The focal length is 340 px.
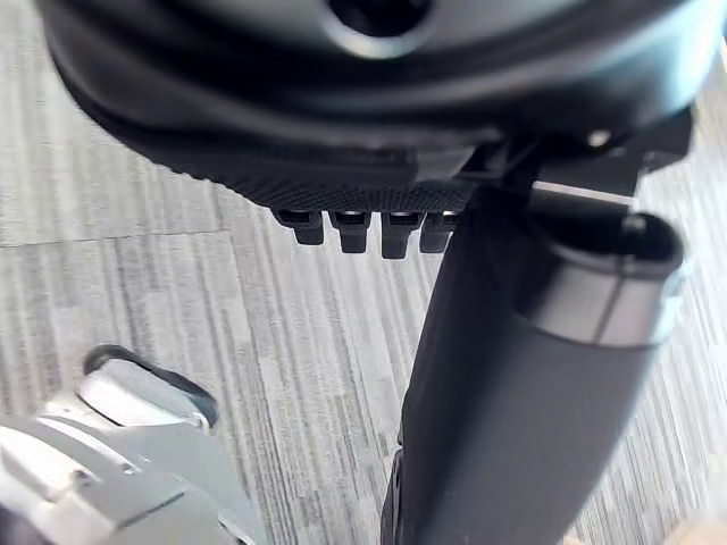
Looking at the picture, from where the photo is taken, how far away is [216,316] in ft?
1.752

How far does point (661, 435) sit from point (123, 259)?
1.496 metres

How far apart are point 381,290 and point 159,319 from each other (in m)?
0.376

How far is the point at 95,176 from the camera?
1.596 ft

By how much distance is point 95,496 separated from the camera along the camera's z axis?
0.644ft

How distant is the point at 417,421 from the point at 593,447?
0.027 m

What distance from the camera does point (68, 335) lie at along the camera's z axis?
0.448 meters

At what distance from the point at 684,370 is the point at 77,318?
1.704m

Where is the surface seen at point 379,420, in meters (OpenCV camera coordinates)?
(0.002, 0.246, 0.640)

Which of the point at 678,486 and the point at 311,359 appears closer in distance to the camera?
the point at 311,359

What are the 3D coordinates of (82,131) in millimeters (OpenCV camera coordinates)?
(-432, -233, 485)

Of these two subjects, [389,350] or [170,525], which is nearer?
[170,525]

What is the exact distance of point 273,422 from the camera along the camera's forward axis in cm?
55.3

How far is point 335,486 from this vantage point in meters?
0.586

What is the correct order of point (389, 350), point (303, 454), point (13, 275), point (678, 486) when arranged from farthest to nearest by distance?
point (678, 486), point (389, 350), point (303, 454), point (13, 275)

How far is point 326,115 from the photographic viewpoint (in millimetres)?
40

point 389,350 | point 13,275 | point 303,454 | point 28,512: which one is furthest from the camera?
point 389,350

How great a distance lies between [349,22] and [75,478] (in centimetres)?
28.3

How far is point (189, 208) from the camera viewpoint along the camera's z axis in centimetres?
53.6

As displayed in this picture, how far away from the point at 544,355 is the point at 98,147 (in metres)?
0.662

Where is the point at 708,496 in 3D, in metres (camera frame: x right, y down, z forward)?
(1.177, 0.736, 1.175)

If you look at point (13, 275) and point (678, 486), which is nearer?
point (13, 275)

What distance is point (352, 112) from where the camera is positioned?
4.0cm
